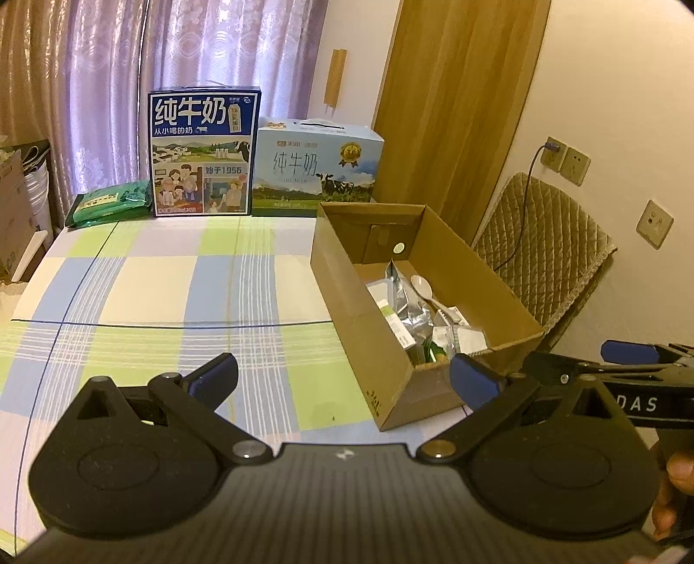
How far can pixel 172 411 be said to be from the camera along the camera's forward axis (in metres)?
0.070

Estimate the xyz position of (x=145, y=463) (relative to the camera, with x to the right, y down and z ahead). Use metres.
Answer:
(-0.040, 0.037, 0.047)

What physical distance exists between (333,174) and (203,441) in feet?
2.199

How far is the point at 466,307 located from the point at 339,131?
444 millimetres

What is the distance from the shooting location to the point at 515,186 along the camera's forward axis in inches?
34.17

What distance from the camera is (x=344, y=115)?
3.152 ft

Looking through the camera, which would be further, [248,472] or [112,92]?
[112,92]

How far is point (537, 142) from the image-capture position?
821 millimetres

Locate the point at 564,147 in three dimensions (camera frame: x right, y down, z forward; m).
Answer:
(0.635, -0.374, 0.723)

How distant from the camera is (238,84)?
1.249 meters

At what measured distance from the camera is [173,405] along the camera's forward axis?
0.236 feet

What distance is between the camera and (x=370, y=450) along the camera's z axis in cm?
6.0

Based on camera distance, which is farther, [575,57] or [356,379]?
[575,57]

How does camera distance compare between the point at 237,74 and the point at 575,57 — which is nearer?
the point at 575,57

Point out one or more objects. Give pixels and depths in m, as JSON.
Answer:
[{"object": "worktop", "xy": [173, 277], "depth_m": 0.499}]

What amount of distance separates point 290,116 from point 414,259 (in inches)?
44.51

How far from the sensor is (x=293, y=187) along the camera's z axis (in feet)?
2.219

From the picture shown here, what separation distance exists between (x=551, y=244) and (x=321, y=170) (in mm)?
635
